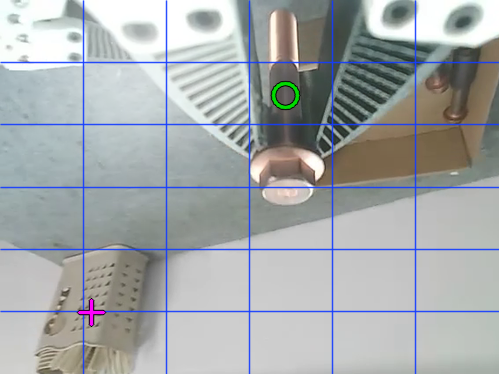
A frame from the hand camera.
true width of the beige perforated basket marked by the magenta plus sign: 14.1 cm
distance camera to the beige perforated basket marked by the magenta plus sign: 58.5 cm
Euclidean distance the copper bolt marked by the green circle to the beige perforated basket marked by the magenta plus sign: 57.2 cm
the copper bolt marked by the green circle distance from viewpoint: 12.1 cm
